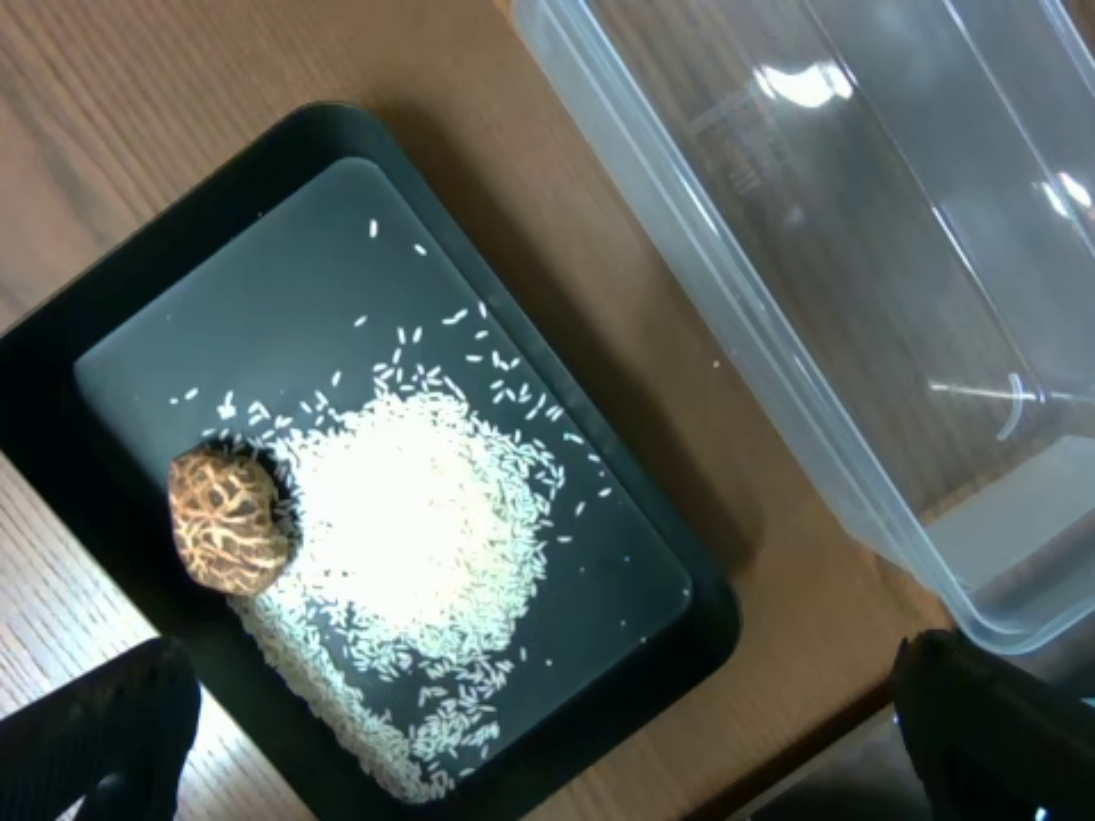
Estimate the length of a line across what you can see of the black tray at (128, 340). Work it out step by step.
True size ≈ 28.5 cm
Edge pixels: (146, 228), (567, 779)
Size in pixels = √((567 − 146)² + (779 − 228)²) = 693 px
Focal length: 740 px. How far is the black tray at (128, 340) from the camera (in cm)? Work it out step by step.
Depth = focal length × true size / size in pixels = 740 × 28.5 / 693 = 30.4 cm
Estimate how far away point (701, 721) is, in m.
0.342
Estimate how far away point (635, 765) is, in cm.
34.1
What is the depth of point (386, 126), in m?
0.314
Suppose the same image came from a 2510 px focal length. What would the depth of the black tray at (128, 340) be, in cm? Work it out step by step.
Depth = focal length × true size / size in pixels = 2510 × 28.5 / 693 = 103.2 cm
